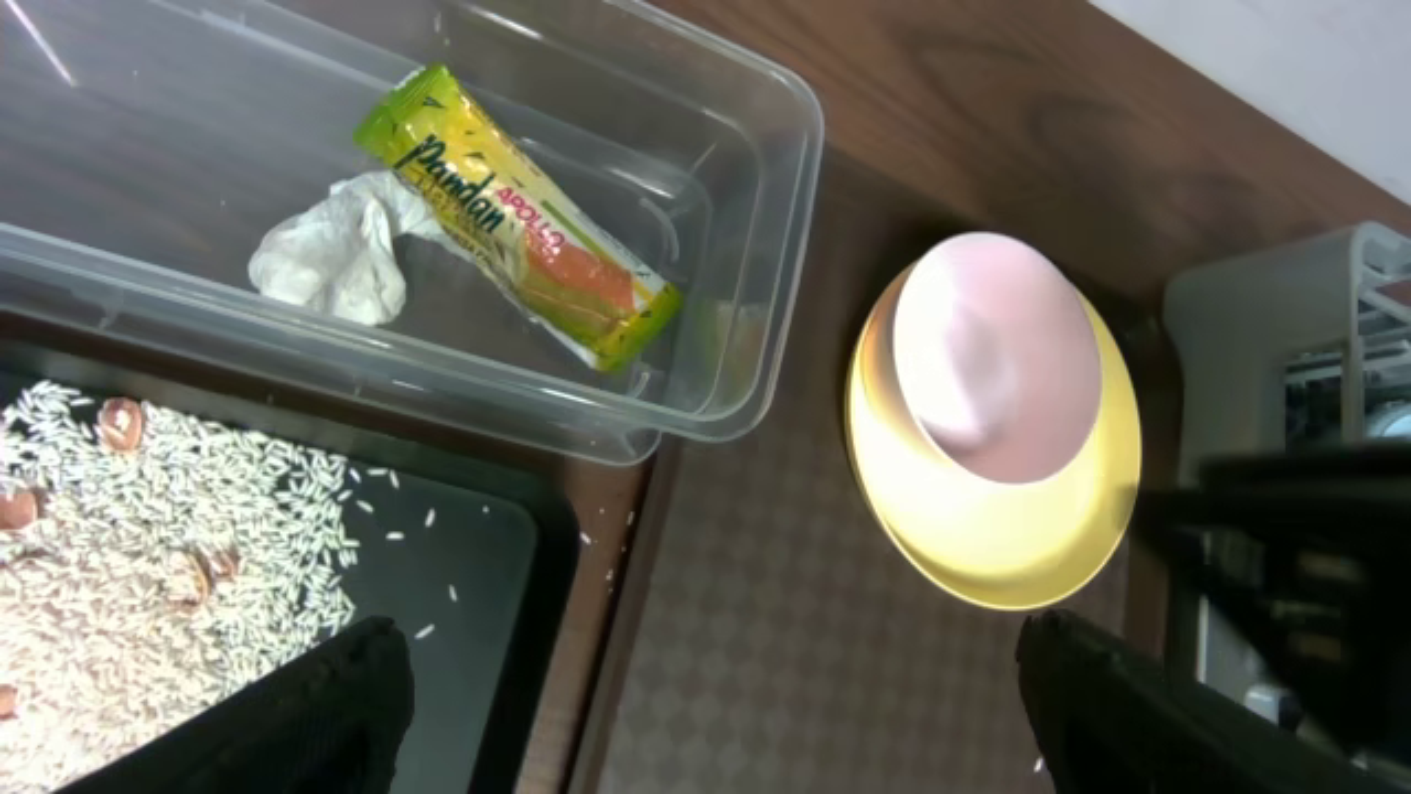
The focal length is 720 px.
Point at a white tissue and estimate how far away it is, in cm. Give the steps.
Pixel: (320, 263)
Edge pixels: (311, 209), (398, 314)
Span in pixels = sqrt((398 - 311)**2 + (314 - 209)**2) = 136 px
Real span ~ 4.7 cm
Depth = focal length * real span / span in pixels = 720 * 4.7 / 136 = 24.9 cm
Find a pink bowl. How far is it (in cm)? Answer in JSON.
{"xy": [993, 329], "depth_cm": 38.0}
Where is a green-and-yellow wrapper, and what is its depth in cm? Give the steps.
Pixel: (565, 272)
Edge pixels: (389, 98), (645, 344)
Span in pixels = sqrt((645 - 389)**2 + (344 - 98)**2) = 355 px
Real span ~ 13.3 cm
Depth = focal length * real span / span in pixels = 720 * 13.3 / 355 = 27.0 cm
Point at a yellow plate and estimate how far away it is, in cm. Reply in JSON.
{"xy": [1010, 543], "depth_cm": 37.3}
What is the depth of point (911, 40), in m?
0.41
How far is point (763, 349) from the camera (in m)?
0.23
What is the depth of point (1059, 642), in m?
0.09
